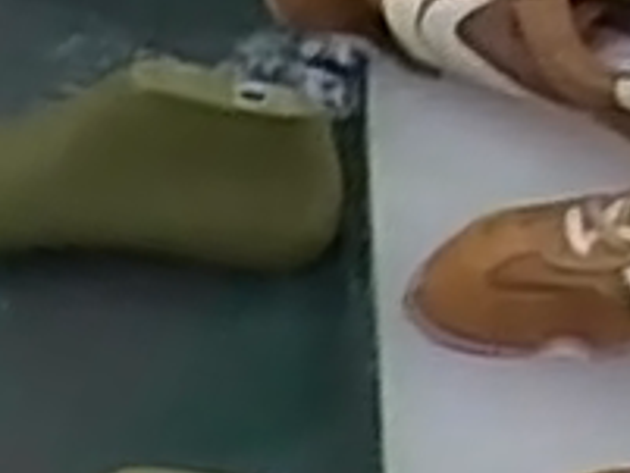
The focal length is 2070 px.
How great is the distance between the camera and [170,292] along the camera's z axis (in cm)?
91.6

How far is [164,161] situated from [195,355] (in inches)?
3.35

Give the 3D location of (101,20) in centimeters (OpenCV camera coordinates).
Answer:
(-11.3, -11.4, 109.4)

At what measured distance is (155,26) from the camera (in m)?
1.13

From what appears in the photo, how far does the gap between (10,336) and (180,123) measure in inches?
4.52

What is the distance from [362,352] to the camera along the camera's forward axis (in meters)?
0.86

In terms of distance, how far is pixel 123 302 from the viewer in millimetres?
900

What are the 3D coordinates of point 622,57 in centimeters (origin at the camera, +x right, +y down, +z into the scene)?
(14.3, -8.3, 97.3)

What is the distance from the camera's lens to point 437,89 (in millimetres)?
955

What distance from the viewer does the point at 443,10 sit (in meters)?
0.93

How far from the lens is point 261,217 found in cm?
92.2

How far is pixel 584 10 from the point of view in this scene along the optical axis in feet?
3.10

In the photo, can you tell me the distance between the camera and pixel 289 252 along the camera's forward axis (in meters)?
0.94

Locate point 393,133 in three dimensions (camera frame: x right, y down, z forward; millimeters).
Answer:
(37, -48, 975)
